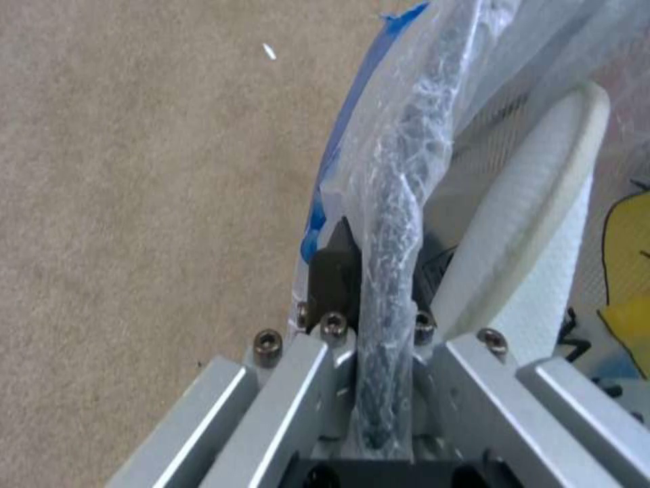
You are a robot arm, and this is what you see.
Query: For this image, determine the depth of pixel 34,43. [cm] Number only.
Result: 45.7
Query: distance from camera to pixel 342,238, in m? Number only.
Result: 0.130
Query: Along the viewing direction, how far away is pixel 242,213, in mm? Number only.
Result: 433
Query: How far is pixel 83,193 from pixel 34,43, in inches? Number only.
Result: 7.9
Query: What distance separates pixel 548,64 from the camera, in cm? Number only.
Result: 16.0
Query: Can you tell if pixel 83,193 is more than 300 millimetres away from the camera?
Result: Yes.
